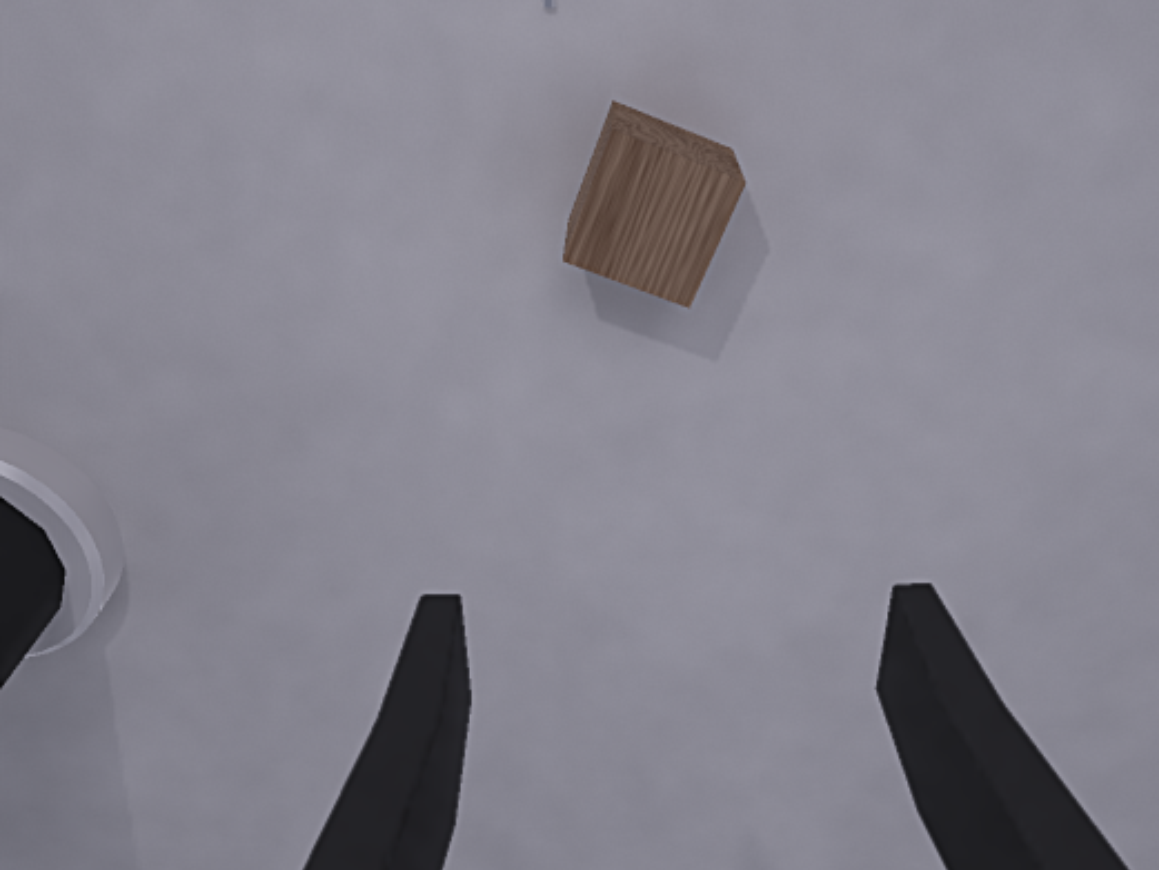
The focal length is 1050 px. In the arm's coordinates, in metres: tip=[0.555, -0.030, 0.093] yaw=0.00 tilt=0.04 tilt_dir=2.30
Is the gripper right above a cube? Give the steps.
Cube: pixel (652, 205)
Where the gripper would land: (645, 232)
Error right in the image ≈ 0.002 m
Error up in the image ≈ 0.008 m
Image right, in the arm's axes = (cos(yaw), sin(yaw)) = (cos(0.00), sin(0.00)) = (1.000, 0.000)
Image up, in the arm's axes = (-sin(yaw), cos(yaw)) = (0.000, 1.000)
Move = error right × image right + error up × image up = 0.002 × (1.000, 0.000) + 0.008 × (0.000, 1.000) = (0.002, 0.008) m
Goal = tip + move = (0.555, -0.030) + (0.002, 0.008) = (0.557, -0.022) m
Distance to move = √(0.002² + 0.008²) = 0.008 m
Lined up (within 0.02 m)? 0.008 < 0.02, so yes
